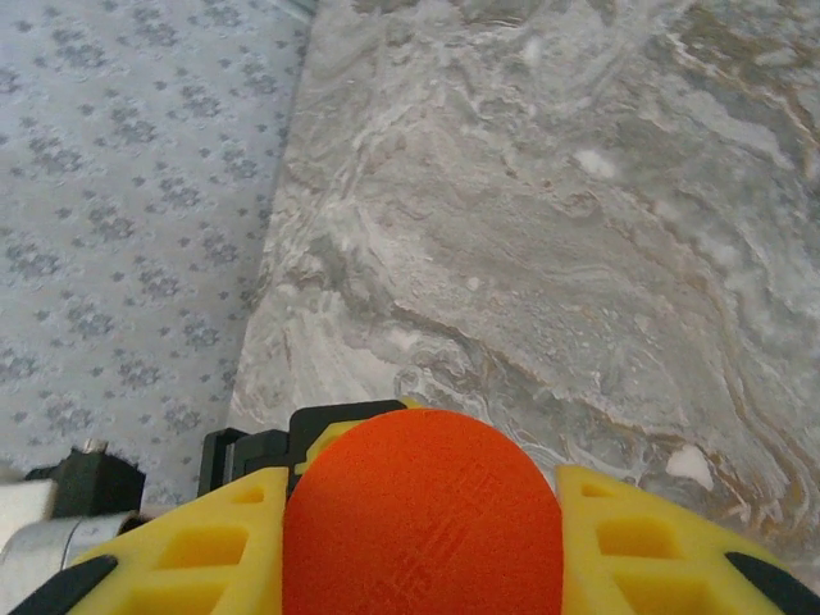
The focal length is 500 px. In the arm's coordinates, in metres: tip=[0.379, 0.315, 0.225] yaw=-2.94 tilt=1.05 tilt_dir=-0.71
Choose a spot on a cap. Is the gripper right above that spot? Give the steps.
Cap: at (423, 513)
Going straight down, the gripper lands at: (417, 497)
Offset right in the image ≈ 0.010 m
Offset up in the image ≈ -0.002 m
Image right, in the arm's axes = (cos(yaw), sin(yaw)) = (cos(-2.94), sin(-2.94)) = (-0.980, -0.200)
Image up, in the arm's axes = (-sin(yaw), cos(yaw)) = (0.200, -0.980)
Move = offset right × image right + offset up × image up = 0.010 × (-0.980, -0.200) + (-0.002) × (0.200, -0.980) = (-0.010, 0.000) m
New position = tip + move = (0.379, 0.315) + (-0.010, 0.000) = (0.369, 0.315) m
Distance to move = √((-0.010)² + 0.000²) = 0.010 m
Lined up (within 0.02 m)? 0.010 < 0.02, so yes
